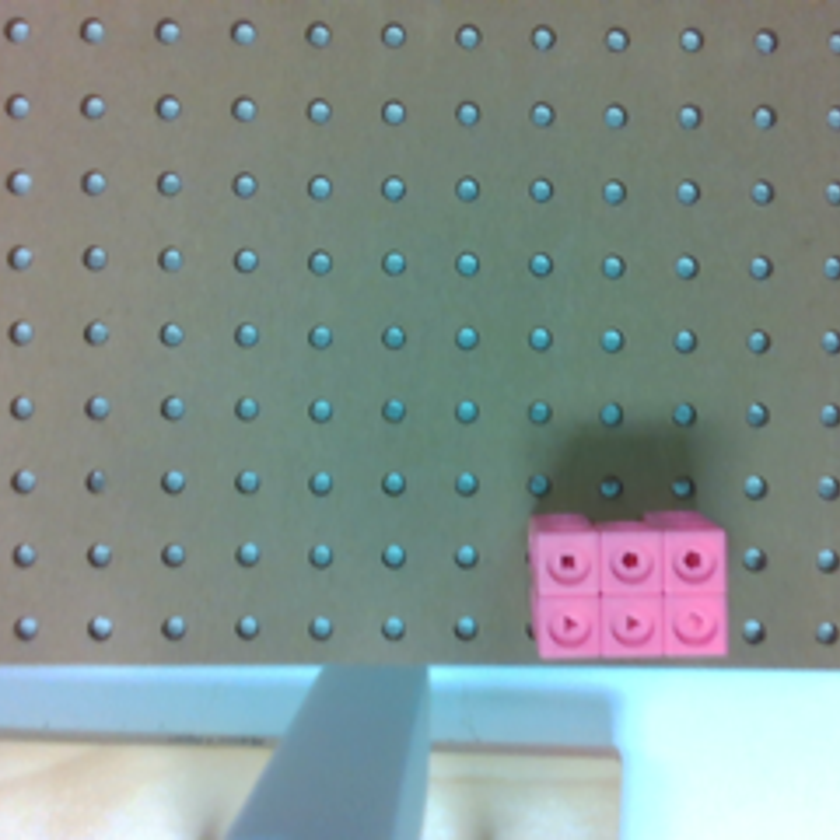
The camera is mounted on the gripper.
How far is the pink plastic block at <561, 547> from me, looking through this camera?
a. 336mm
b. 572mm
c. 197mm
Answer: a. 336mm
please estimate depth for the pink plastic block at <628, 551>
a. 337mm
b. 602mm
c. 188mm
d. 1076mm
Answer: a. 337mm
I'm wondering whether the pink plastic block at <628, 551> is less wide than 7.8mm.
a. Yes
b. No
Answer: b. No
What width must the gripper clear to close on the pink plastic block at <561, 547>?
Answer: 21mm
